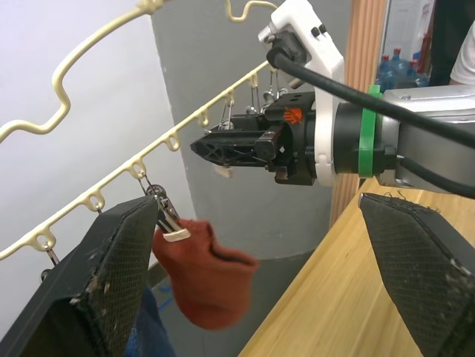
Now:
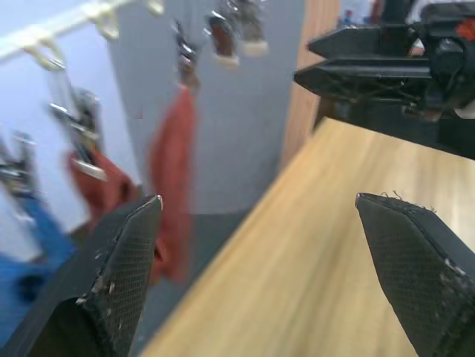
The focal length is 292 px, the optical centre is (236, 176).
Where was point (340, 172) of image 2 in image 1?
hidden
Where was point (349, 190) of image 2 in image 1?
hidden
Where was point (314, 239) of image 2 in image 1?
[369, 295]
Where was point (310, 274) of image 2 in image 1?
[366, 332]
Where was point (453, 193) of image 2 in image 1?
out of view
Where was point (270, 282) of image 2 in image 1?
[325, 337]
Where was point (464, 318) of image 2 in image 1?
on the gripper
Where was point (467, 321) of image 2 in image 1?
on the gripper
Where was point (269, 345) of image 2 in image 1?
out of view
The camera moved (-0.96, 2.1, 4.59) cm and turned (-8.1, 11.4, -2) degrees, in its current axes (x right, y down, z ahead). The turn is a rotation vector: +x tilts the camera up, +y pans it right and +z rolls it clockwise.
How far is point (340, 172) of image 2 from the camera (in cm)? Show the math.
In image 1: hidden, so can't triangulate
Estimated depth ~ 44.9 cm
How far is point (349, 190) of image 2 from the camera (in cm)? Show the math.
In image 1: hidden, so can't triangulate
Estimated depth ~ 42.1 cm
